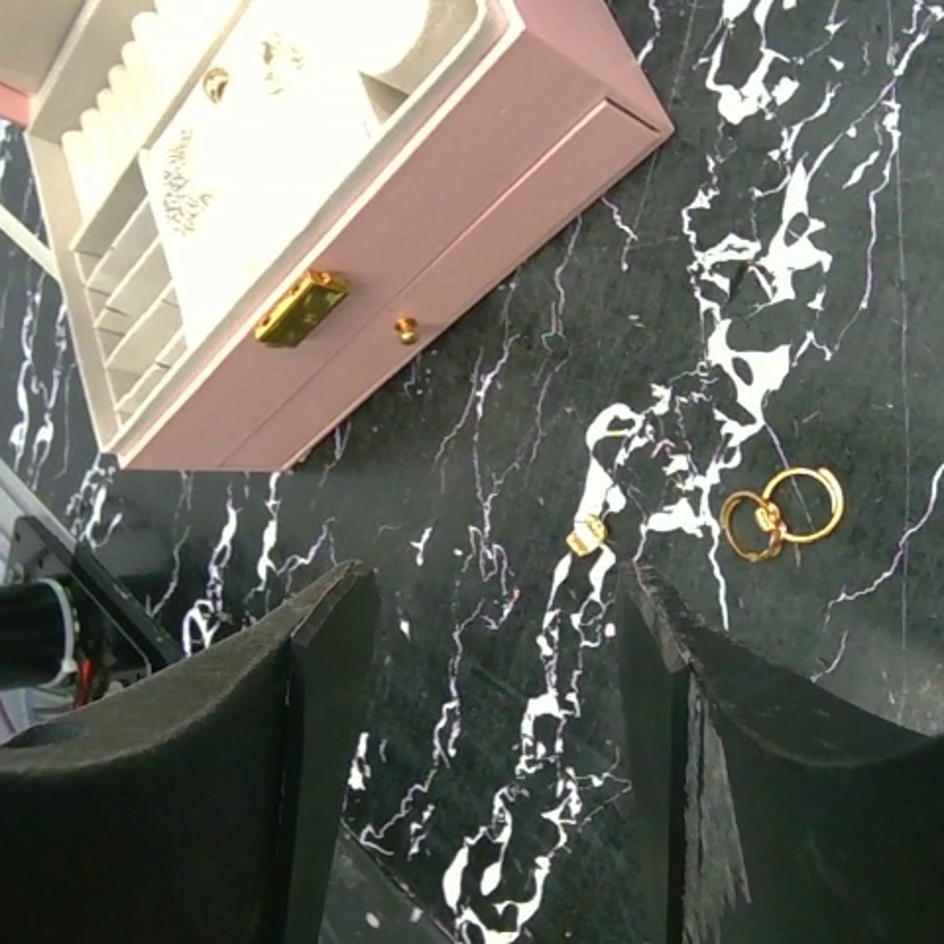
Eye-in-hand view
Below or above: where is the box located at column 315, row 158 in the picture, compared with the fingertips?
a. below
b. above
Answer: b.
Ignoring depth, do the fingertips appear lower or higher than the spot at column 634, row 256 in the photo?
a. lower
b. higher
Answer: a.
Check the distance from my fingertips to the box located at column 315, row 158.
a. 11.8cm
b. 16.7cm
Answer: b.
